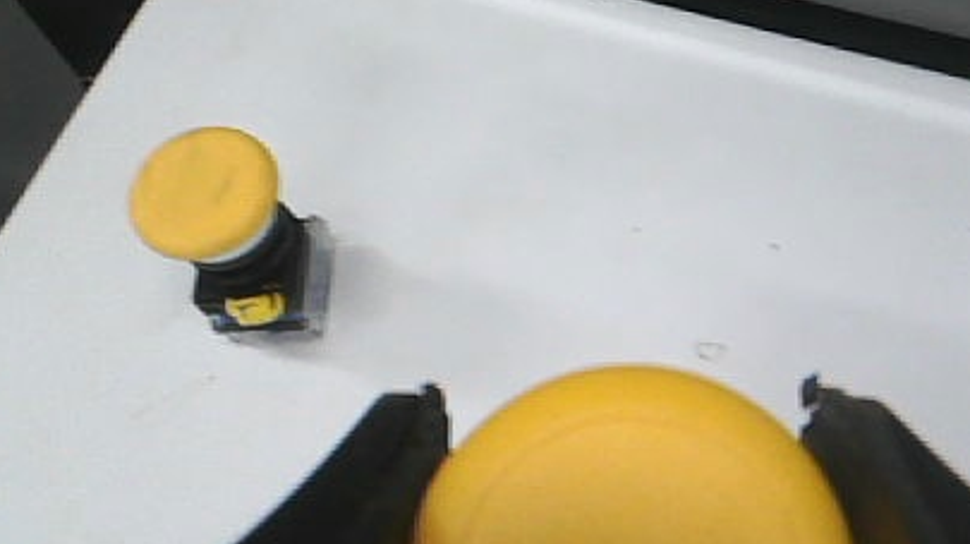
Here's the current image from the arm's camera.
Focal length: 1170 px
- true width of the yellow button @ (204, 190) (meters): 0.04
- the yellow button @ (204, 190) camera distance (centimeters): 30
